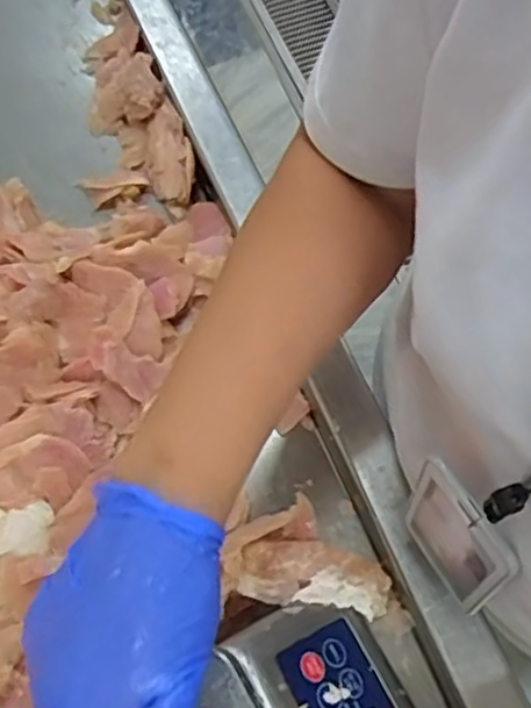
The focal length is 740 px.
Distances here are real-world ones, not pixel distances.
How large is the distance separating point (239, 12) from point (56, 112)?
51.49 inches

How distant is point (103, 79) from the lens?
26.40 inches

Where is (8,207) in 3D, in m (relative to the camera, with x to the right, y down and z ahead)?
(-0.215, -0.124, 0.630)

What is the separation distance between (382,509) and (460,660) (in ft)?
0.328

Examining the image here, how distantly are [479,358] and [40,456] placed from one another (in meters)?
0.335

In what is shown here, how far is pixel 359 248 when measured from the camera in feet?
1.241

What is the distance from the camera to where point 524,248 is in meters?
0.239

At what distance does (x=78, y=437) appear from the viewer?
0.531m

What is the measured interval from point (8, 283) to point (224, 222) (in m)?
0.170

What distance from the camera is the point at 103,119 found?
2.160 ft

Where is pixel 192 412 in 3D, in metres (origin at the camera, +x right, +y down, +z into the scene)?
(-0.034, 0.027, 0.346)

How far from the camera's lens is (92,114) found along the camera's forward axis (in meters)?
0.663

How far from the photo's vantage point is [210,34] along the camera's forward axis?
177.1cm

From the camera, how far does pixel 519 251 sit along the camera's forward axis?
0.241 metres

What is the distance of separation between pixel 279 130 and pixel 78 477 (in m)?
1.323

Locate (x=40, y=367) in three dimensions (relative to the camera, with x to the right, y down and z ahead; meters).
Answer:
(-0.164, 0.010, 0.547)

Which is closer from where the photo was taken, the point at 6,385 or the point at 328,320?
the point at 328,320

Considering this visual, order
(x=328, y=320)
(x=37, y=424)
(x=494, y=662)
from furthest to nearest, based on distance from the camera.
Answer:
(x=37, y=424) → (x=494, y=662) → (x=328, y=320)

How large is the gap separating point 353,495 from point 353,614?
3.37 inches

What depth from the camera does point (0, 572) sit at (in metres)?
0.463

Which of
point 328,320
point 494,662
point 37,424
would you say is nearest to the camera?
point 328,320

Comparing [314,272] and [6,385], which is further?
[6,385]

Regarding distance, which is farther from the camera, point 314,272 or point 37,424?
point 37,424
